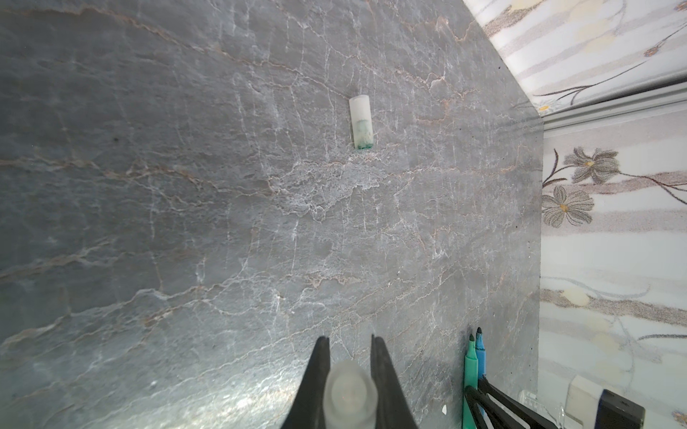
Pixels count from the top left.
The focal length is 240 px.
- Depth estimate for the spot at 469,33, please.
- 32.5 cm
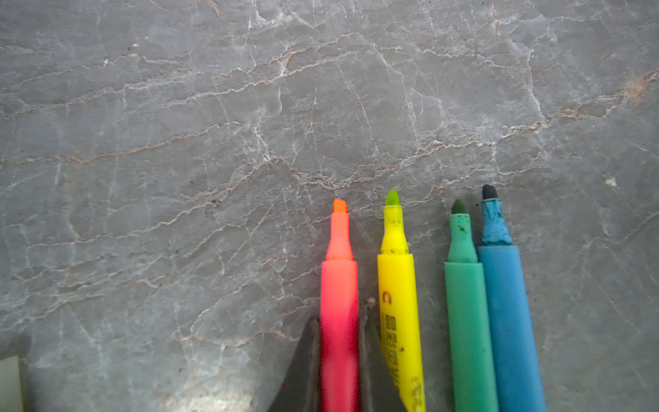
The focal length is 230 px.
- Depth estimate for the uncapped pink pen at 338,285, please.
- 8.8 cm
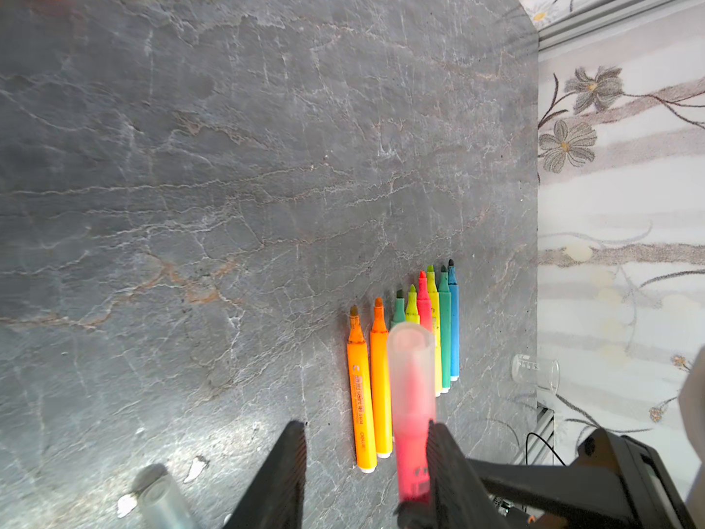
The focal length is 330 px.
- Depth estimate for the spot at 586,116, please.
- 61.4 cm
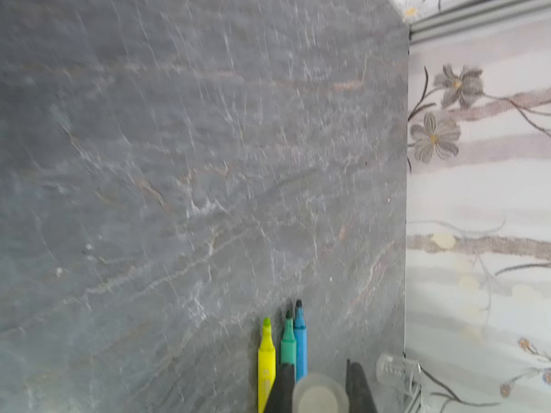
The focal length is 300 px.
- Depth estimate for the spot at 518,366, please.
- 51.9 cm
